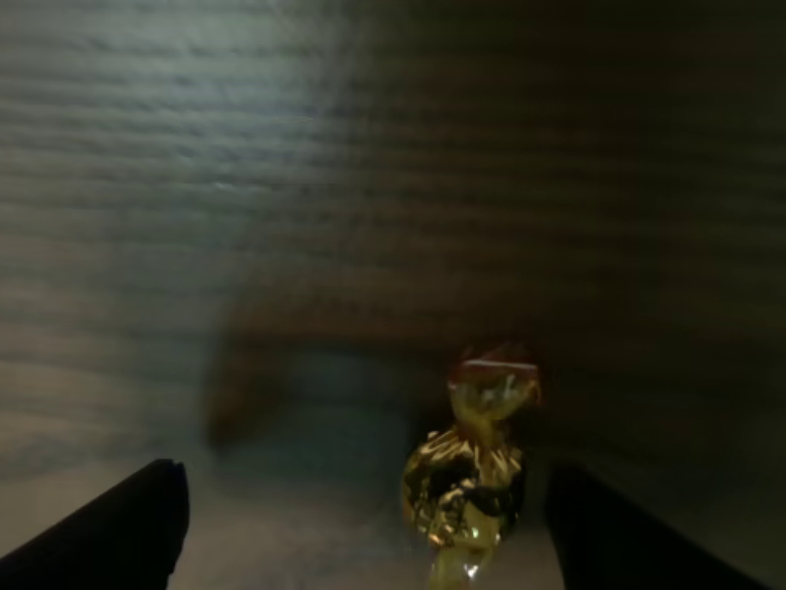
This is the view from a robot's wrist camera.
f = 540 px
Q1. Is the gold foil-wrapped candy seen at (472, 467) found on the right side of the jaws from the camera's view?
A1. yes

